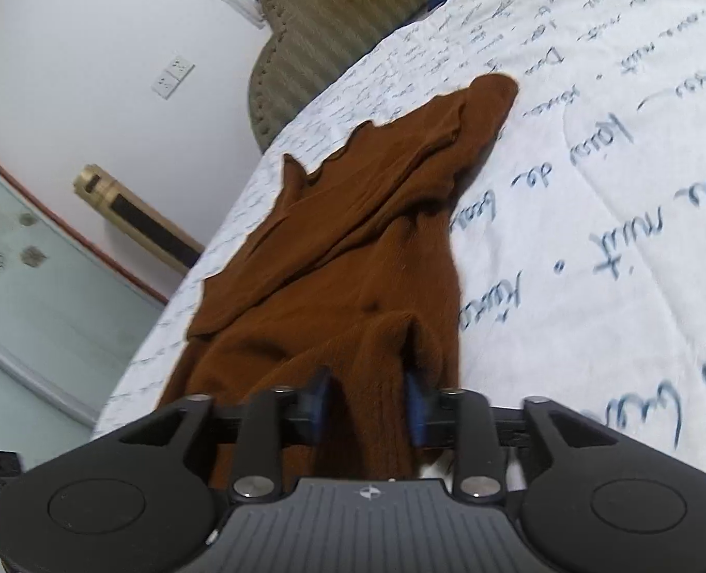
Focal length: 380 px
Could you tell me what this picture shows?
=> A black gripper is reaching toward a brown piece of clothing laid out on a bed with a white sheet covered in dark handwriting-style print.
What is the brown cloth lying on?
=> On the white sheet with printed writing
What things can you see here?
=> I can see a brown garment, a white sheet with writing printed on it, a padded headboard, a wall socket plate and a black gripper.
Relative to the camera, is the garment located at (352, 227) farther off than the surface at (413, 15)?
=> No
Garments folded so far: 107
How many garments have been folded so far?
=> So far, 107 garments have been folded.
